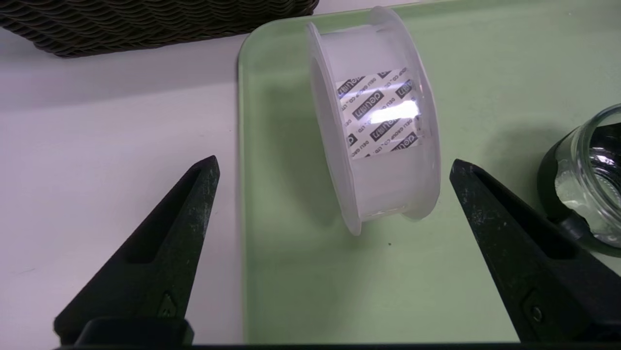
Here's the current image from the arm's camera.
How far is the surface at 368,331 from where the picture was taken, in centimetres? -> 17.4
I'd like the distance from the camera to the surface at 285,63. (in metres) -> 0.245
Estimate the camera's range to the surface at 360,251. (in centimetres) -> 19.1
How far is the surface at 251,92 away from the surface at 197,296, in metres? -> 0.147
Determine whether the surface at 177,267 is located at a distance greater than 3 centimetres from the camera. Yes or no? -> yes
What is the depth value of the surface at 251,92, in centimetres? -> 23.6
